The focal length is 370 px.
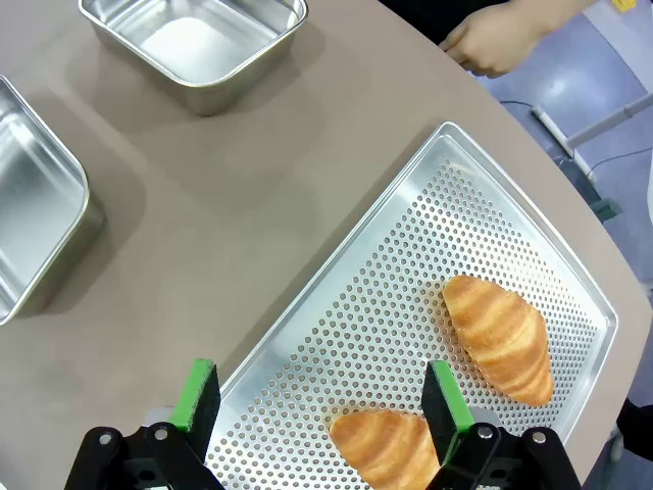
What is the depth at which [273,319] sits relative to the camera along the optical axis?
0.259 meters

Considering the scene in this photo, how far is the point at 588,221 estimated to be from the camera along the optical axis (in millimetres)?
346

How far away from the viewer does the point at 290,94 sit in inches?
11.37

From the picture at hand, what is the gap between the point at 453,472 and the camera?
3.01 inches

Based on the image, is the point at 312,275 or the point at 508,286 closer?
the point at 312,275

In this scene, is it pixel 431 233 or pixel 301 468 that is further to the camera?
pixel 431 233

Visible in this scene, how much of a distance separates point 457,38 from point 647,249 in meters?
2.131

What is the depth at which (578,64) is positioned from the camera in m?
1.722

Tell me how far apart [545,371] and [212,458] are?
27.0 centimetres

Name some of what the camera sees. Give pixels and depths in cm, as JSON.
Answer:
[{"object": "croissants", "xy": [501, 338], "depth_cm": 24.6}, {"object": "perforated tray", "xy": [389, 306], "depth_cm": 27.8}]

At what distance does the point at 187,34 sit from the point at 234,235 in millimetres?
199

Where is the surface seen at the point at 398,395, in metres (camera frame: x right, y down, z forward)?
(0.055, 0.111, 0.269)

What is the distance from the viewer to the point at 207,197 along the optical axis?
10.31 inches

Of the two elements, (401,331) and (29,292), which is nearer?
(29,292)

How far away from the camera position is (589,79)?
172.2cm

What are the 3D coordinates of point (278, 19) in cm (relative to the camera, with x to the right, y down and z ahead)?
(-4.2, -19.9, 27.1)

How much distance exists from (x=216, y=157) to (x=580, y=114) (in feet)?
6.986

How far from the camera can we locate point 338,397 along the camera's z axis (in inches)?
10.18
